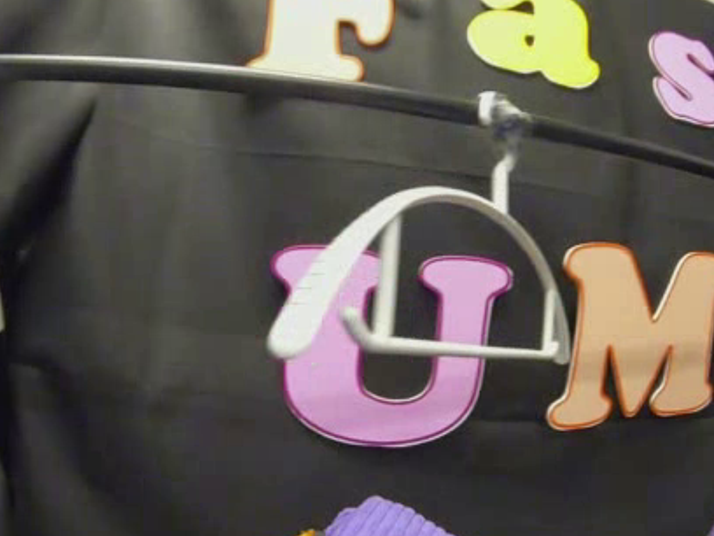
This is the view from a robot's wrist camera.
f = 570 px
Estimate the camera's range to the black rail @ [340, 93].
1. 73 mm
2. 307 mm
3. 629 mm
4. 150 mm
2
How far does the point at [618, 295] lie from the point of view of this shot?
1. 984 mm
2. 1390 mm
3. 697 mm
3
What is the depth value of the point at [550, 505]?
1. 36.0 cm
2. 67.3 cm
2
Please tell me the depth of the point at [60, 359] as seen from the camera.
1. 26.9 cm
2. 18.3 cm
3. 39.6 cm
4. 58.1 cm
4
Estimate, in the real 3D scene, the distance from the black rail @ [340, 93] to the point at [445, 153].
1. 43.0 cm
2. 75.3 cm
1
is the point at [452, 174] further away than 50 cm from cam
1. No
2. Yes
2
